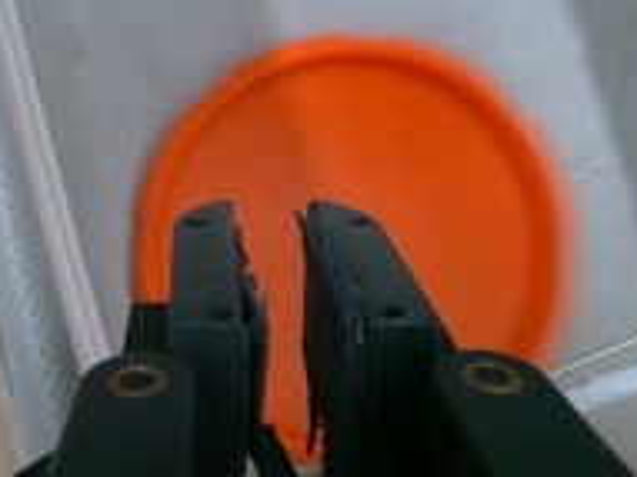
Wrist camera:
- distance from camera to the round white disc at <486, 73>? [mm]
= no round white disc visible
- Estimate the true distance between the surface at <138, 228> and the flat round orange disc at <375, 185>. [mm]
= 90
